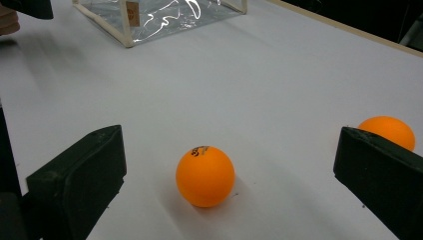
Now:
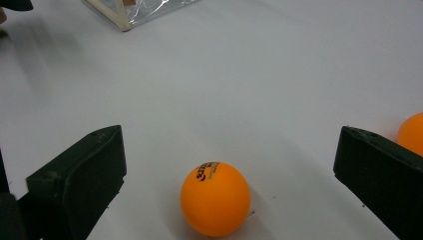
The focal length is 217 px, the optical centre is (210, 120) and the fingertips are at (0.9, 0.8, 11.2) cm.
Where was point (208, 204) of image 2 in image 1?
[200, 174]
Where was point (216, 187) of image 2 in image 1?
[207, 161]
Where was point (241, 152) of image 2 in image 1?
[228, 147]
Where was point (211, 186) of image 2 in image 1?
[204, 160]
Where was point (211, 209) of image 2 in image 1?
[203, 178]
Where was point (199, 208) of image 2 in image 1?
[192, 178]
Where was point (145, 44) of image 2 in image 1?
[146, 59]
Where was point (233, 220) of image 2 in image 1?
[220, 190]
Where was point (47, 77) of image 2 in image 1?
[53, 80]
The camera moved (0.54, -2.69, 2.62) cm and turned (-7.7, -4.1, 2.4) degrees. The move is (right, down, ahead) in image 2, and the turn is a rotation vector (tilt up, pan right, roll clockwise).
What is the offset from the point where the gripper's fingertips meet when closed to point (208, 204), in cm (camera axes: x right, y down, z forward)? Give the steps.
In image 1: (200, 174)
Lens distortion: small
Without the rotation = (200, 174) rotated by (7.7, 4.1, -2.4) degrees = (217, 144)
Shift in y = 144 - 204 = -60 px
Pixels from centre = 144 - 120 = 24 px
Depth = (focal length × move down - pixels from centre × move ahead) / shift = (217 × (-2.69) - 24 × 2.62) / (-60) = (-583.73 - 62.88) / (-60) = -646.61 / (-60) = 10.8 cm
Right of the camera = (x - centre x) × depth / focal length = (208 - 210) × 10.8 / 217 = -0.1 cm
Down from the camera = (y - centre y) × depth / focal length = (204 - 120) × 10.8 / 217 = 4.2 cm
Offset = (right, down, depth) - fingertips = (-0.1, 4.2, 10.8) - (0.9, 0.8, 11.2) = (-1.0, 3.4, -0.4) cm
Between the fingers? no
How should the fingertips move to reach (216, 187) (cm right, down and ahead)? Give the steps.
In image 1: (207, 161)
Lens distortion: small
Without the rotation = (207, 161) rotated by (7.7, 4.1, -2.4) degrees = (224, 131)
Shift in y = 131 - 187 = -56 px
Pixels from centre = 131 - 120 = 11 px
Depth = (focal length × move down - pixels from centre × move ahead) / shift = (217 × (-2.69) - 11 × 2.62) / (-56) = (-583.73 - 28.82) / (-56) = -612.55 / (-56) = 10.9 cm
Right of the camera = (x - centre x) × depth / focal length = (216 - 210) × 10.9 / 217 = 0.3 cm
Down from the camera = (y - centre y) × depth / focal length = (187 - 120) × 10.9 / 217 = 3.4 cm
Offset = (right, down, depth) - fingertips = (0.3, 3.4, 10.9) - (0.9, 0.8, 11.2) = (-0.6, 2.6, -0.3) cm
Between the fingers? no
